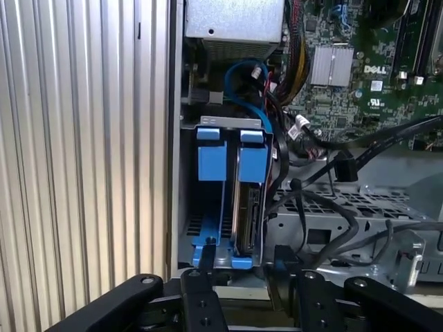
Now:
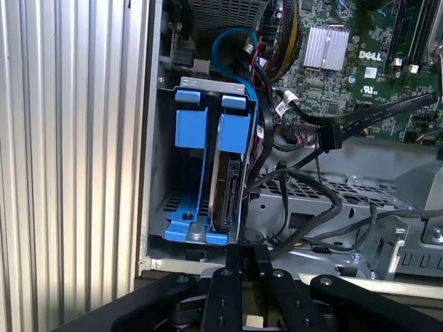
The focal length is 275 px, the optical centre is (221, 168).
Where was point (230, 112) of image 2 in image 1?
[248, 145]
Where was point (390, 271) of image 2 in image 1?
[409, 284]
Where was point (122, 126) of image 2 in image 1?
[138, 151]
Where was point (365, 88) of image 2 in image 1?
[372, 100]
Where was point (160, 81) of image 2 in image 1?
[181, 119]
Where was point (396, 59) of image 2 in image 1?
[401, 73]
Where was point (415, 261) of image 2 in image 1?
[433, 269]
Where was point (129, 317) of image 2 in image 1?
on the gripper
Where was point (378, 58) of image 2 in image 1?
[383, 71]
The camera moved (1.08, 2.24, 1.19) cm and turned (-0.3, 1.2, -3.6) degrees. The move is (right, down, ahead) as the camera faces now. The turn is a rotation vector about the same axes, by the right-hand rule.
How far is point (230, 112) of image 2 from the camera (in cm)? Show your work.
Same point in image 1: (248, 145)
Lens distortion: small
With the camera's turn undone = (248, 145) rotated by (0.3, -1.2, 3.6) degrees = (244, 145)
Shift in y = 145 − 112 = 33 px
Pixels from centre = 145 − 168 = -23 px
Depth = (focal length × move down − pixels from centre × move ahead) ÷ shift = (275 × 2.24 − (-23) × 1.19) ÷ 33 = (616 − (-27.37)) ÷ 33 = 643.37 ÷ 33 = 19.5 cm
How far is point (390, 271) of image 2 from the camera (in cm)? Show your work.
Same point in image 1: (409, 284)
Lens distortion: small
With the camera's turn undone = (409, 284) rotated by (0.3, -1.2, 3.6) degrees = (393, 292)
Shift in y = 292 − 271 = 21 px
Pixels from centre = 292 − 168 = 124 px
Depth = (focal length × move down − pixels from centre × move ahead) ÷ shift = (275 × 2.24 − 124 × 1.19) ÷ 21 = (616 − 147.56) ÷ 21 = 468.44 ÷ 21 = 22.3 cm
